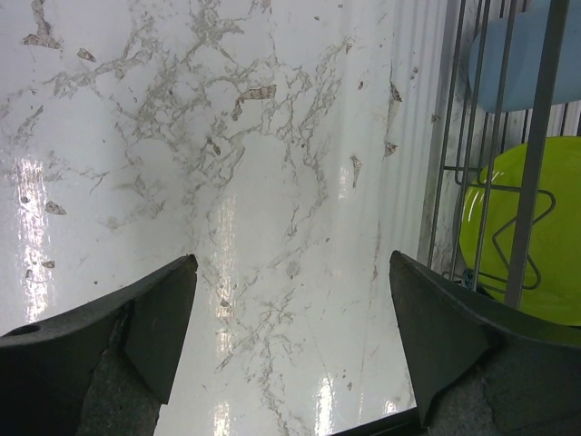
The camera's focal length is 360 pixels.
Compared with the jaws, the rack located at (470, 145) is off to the right.
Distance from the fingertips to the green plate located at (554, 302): 25.2 cm.
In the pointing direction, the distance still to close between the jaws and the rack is 17.5 cm.
